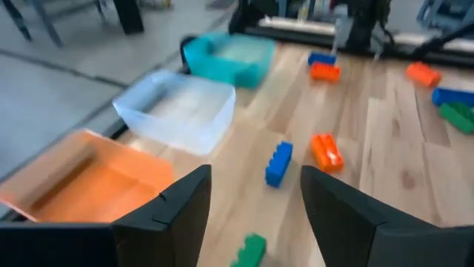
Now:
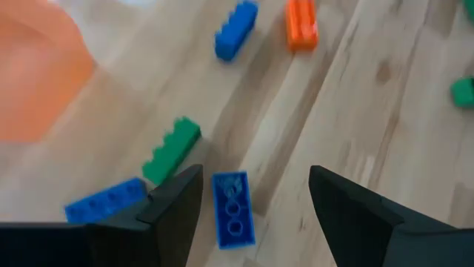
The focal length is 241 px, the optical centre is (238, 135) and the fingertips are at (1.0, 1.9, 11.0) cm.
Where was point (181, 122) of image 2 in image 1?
[251, 237]
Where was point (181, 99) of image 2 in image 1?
[245, 220]
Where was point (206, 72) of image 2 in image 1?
[260, 198]
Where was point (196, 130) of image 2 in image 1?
[264, 244]
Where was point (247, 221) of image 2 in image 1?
out of view
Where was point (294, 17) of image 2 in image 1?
[320, 149]
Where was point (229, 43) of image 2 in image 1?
[276, 173]
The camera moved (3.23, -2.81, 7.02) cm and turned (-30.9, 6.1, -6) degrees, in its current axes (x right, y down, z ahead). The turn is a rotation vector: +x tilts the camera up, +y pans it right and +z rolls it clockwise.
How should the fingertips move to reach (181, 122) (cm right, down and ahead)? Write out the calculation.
Match in image 1: (251, 237)
Lens distortion: small
With the camera's turn undone = (251, 237) rotated by (30.9, -6.1, 6) degrees = (221, 101)
Shift in x = 221 - 181 = 40 px
Pixels from centre = 221 - 238 = -17 px
Depth = (focal length · move right - pixels from centre · move ahead) / shift = (241 · 3.23 - (-17) · 7.02) / 40 = (778.43 - (-119.34)) / 40 = 897.77 / 40 = 22.4 cm
Right of the camera = (x - centre x) · depth / focal length = (181 - 238) · 22.4 / 241 = -5.3 cm
Down from the camera = (y - centre y) · depth / focal length = (122 - 135) · 22.4 / 241 = -1.2 cm
From the fingertips = (right, down, depth) - fingertips = (-5.3, -1.2, 22.4) - (1.0, 1.9, 11.0) = (-6.3, -3.1, 11.4) cm
Between the fingers? no
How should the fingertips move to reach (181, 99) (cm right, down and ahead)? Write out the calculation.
Match in image 1: (245, 220)
Lens distortion: small
With the camera's turn undone = (245, 220) rotated by (30.9, -6.1, 6) degrees = (217, 85)
Shift in x = 217 - 181 = 36 px
Pixels from centre = 217 - 238 = -21 px
Depth = (focal length · move right - pixels from centre · move ahead) / shift = (241 · 3.23 - (-21) · 7.02) / 36 = (778.43 - (-147.42)) / 36 = 925.85 / 36 = 25.7 cm
Right of the camera = (x - centre x) · depth / focal length = (181 - 238) · 25.7 / 241 = -6.1 cm
Down from the camera = (y - centre y) · depth / focal length = (99 - 135) · 25.7 / 241 = -3.8 cm
From the fingertips = (right, down, depth) - fingertips = (-6.1, -3.8, 25.7) - (1.0, 1.9, 11.0) = (-7.1, -5.7, 14.7) cm
Between the fingers? no
